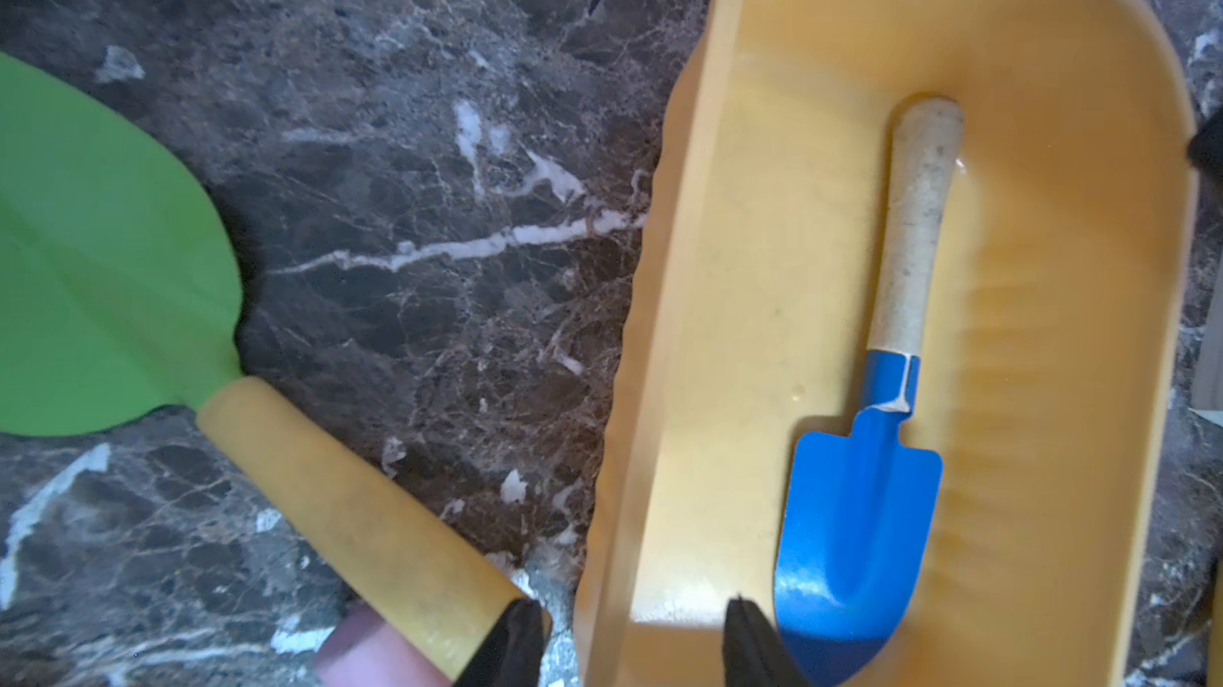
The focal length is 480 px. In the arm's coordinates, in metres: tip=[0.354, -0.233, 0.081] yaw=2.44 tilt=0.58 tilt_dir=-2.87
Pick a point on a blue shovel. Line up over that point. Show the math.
Blue shovel: pixel (859, 513)
Where the gripper would land: (562, 517)
Error right in the image: about 0.107 m
Error up in the image: about -0.004 m
Image right, in the arm's axes = (cos(yaw), sin(yaw)) = (cos(2.44), sin(2.44)) = (-0.764, 0.645)
Image up, in the arm's axes = (-sin(yaw), cos(yaw)) = (-0.645, -0.764)
Move = error right * image right + error up * image up = 0.107 * (-0.764, 0.645) + (-0.004) * (-0.645, -0.764) = (-0.079, 0.072) m
Target = tip + move = (0.354, -0.233) + (-0.079, 0.072) = (0.275, -0.161) m
Distance to move = sqrt((-0.079)^2 + 0.072^2) = 0.107 m
Lined up to begin with (within 0.02 m)? 0.107 >= 0.02, so no
